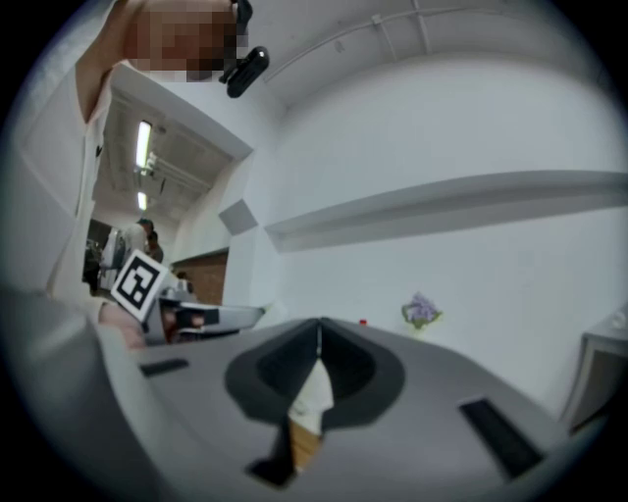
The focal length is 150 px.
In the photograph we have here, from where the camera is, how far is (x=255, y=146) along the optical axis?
102.4 centimetres

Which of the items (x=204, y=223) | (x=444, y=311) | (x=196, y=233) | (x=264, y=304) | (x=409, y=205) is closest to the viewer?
(x=444, y=311)

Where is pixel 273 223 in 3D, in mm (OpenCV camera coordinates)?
(-273, -162, 887)

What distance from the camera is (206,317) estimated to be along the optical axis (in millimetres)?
131

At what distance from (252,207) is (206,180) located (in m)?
2.709

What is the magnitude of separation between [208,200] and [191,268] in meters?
1.300

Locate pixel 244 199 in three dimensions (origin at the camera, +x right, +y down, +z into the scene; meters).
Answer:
(-0.457, -0.314, 0.853)

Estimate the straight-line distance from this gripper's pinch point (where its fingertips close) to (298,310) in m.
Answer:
0.791

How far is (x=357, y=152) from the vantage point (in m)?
0.673

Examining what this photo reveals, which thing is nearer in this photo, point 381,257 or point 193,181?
point 381,257

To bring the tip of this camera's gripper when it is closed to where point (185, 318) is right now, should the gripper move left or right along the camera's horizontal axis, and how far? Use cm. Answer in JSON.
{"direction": "left", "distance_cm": 13.6}

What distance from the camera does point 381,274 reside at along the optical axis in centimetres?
63.6

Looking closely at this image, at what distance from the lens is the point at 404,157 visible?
531 mm

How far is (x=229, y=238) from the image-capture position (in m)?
1.296

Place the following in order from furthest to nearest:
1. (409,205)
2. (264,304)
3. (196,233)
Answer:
(196,233)
(264,304)
(409,205)

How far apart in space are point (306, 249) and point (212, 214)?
5.907 feet

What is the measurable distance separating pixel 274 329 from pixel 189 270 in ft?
11.062

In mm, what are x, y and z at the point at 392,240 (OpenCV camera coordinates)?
(344, -39, 641)

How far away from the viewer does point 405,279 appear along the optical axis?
573 mm

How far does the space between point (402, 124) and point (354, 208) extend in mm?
537

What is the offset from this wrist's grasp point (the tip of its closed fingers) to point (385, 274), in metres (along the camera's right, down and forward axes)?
(0.311, 0.059, 0.519)

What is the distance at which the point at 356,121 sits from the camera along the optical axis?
73.7 cm

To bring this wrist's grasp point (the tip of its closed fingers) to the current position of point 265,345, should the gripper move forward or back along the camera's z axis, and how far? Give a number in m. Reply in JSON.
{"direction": "back", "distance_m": 0.043}

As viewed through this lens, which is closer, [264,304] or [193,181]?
[264,304]

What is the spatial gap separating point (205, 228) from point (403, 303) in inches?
96.52

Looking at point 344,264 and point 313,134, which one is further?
point 313,134

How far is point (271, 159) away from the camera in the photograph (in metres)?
1.088
